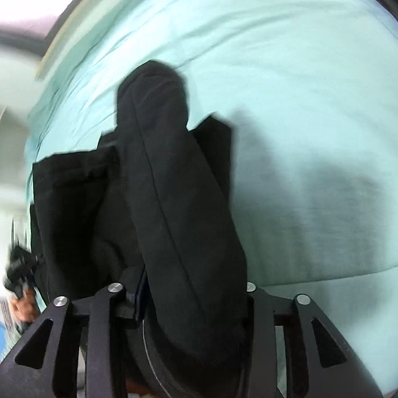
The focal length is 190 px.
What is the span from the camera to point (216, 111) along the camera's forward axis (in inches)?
8.06

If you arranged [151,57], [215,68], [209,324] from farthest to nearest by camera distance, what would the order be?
1. [151,57]
2. [215,68]
3. [209,324]

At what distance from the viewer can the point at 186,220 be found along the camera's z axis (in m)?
0.081

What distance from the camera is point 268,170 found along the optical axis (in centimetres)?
16.4

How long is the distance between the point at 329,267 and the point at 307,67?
20.3 centimetres

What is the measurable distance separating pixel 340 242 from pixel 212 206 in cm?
12.0

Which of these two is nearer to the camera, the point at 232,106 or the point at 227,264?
the point at 227,264

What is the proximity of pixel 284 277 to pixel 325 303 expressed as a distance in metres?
0.047

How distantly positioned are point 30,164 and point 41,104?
0.351 meters

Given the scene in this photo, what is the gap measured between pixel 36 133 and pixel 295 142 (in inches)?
49.71

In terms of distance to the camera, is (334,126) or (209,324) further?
(334,126)

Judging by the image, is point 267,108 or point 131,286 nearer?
point 131,286

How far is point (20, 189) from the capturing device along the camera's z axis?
70.4cm

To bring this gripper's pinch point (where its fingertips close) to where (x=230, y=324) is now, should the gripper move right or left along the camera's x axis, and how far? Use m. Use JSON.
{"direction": "right", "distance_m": 0.023}

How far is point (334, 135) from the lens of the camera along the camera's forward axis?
5.26 inches

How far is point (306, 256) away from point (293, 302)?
8.2 centimetres

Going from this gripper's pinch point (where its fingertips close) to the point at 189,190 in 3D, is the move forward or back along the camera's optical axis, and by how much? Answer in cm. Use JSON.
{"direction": "back", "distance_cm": 4.3}

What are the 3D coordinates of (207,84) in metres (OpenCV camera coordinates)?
(0.014, -0.149, 0.217)

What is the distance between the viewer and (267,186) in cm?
16.2

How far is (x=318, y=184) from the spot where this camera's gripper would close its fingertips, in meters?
0.124

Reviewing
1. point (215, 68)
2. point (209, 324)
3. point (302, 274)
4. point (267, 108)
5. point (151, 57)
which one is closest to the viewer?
point (209, 324)

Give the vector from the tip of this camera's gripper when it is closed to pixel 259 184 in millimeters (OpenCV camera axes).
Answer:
(64, -53, 39)

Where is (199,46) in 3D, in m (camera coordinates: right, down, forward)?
(0.007, -0.249, 0.236)

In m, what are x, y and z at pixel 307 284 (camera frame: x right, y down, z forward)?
(0.091, 0.069, 0.126)

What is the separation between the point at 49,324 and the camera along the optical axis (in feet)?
0.139

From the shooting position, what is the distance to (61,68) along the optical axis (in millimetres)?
546

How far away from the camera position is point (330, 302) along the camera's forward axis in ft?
0.366
